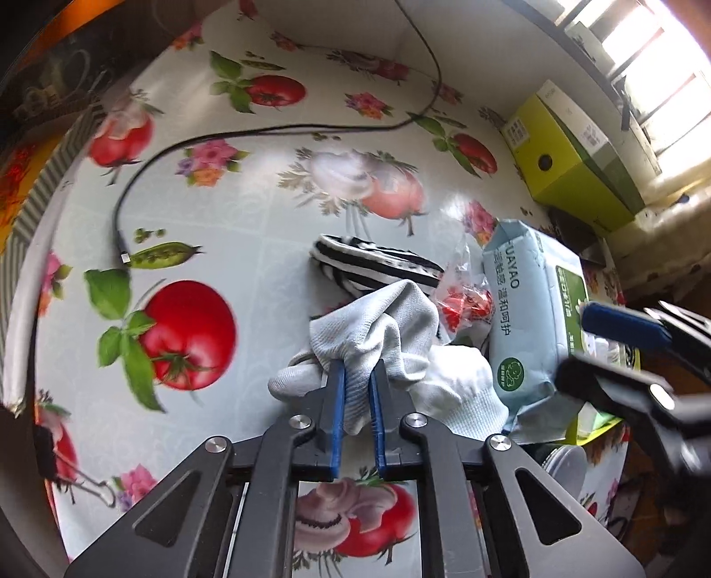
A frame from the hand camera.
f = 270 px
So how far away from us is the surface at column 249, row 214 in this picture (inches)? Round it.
7 in, roughly.
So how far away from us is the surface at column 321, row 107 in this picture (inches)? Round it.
9 in, roughly.
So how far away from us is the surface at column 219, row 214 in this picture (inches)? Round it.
7 in, roughly.
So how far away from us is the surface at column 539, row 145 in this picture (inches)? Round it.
10 in, roughly.
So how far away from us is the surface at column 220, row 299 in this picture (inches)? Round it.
6 in, roughly.
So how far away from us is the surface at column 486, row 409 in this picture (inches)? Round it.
6 in, roughly.
